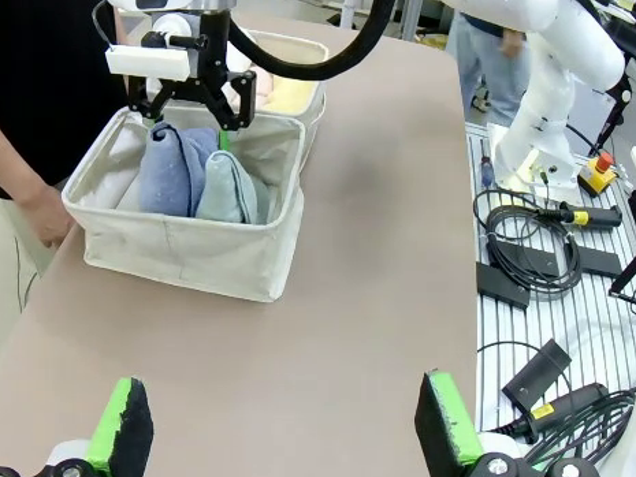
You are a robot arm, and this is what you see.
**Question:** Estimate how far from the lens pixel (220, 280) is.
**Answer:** approximately 610 mm

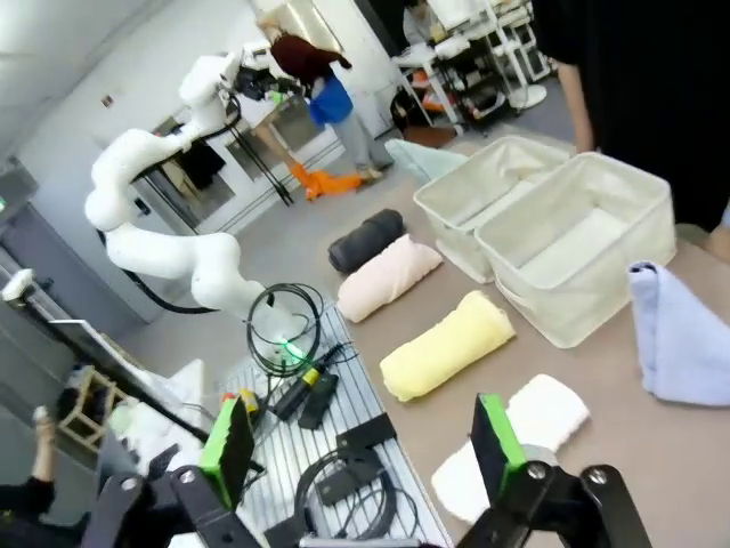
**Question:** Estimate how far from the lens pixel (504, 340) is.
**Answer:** approximately 639 mm

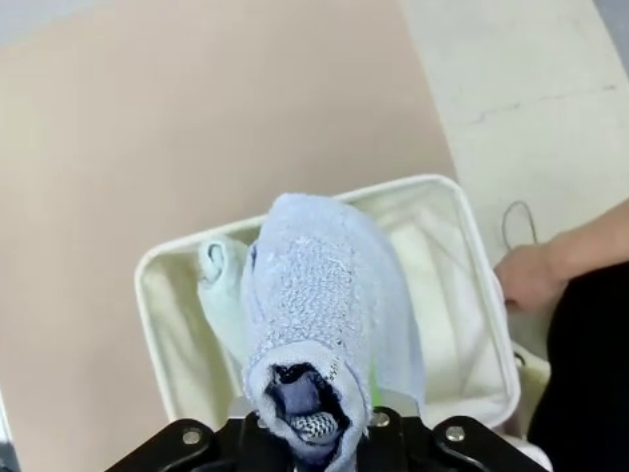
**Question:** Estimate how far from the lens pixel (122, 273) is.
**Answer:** approximately 509 mm

